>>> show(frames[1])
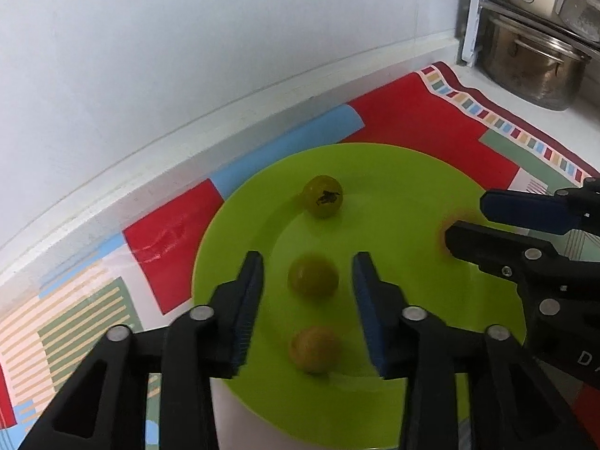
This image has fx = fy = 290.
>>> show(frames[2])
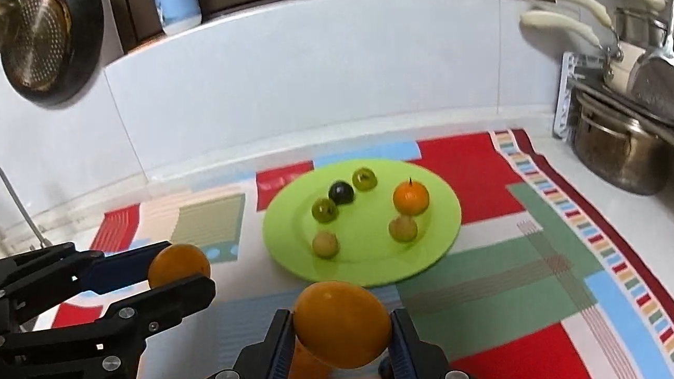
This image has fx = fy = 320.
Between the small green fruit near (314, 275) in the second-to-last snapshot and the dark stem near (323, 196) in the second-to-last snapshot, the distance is 0.061 metres.
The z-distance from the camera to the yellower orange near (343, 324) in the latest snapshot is 0.106 metres.
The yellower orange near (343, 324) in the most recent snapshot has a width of 0.037 metres.
